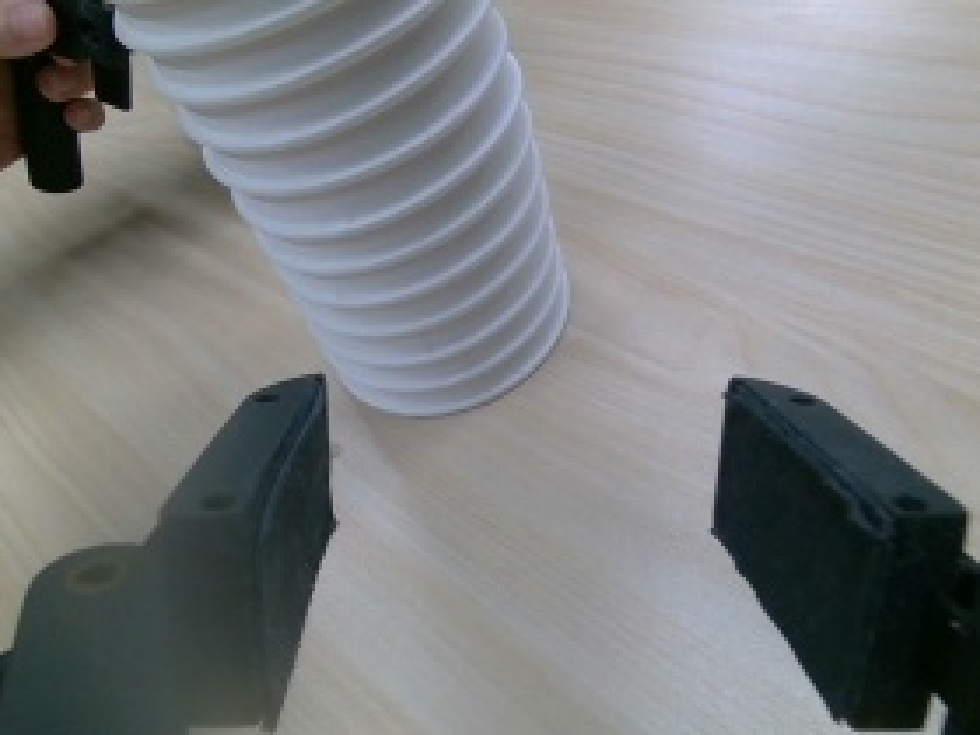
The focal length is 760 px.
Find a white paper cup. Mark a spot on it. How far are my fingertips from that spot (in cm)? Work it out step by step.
Where the fingertips would meet: at (516, 443), depth ≈ 11.2 cm
White paper cup: at (337, 71), depth ≈ 15.7 cm
Forward = object depth - fingertip depth = 15.7 - 11.2 = 4.5 cm
Right of the fingertips ≈ -3.3 cm
Down from the fingertips ≈ -7.4 cm
Distance = √(forward² + right² + down²) = √(4.5² + (-3.3)² + (-7.4)²) = 9.3 cm
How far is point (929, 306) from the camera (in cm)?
21.5
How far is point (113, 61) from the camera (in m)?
0.30
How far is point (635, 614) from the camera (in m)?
0.18
